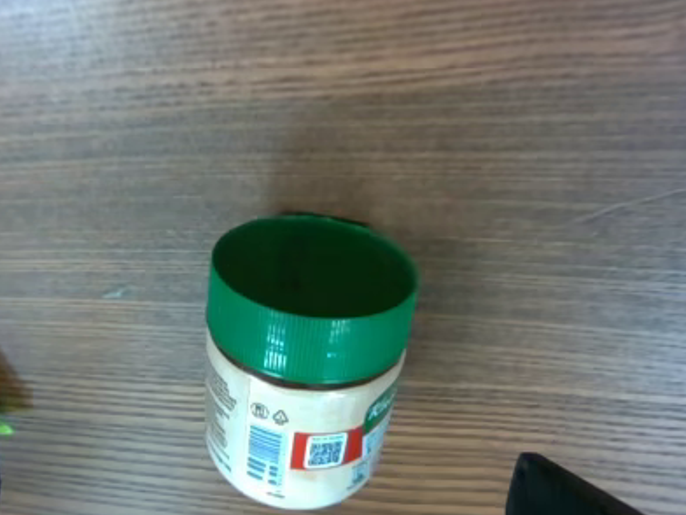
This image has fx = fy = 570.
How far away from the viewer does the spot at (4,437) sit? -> 29.1 centimetres
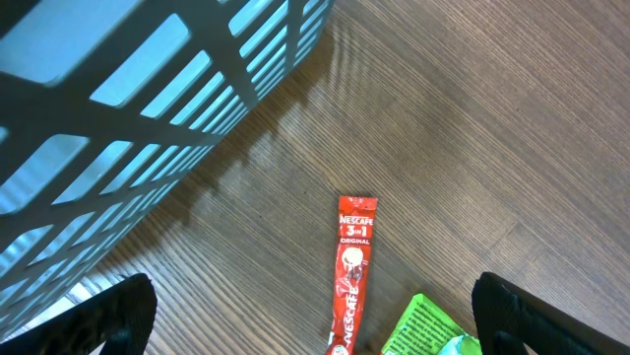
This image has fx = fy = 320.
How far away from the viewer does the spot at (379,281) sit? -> 29.4 centimetres
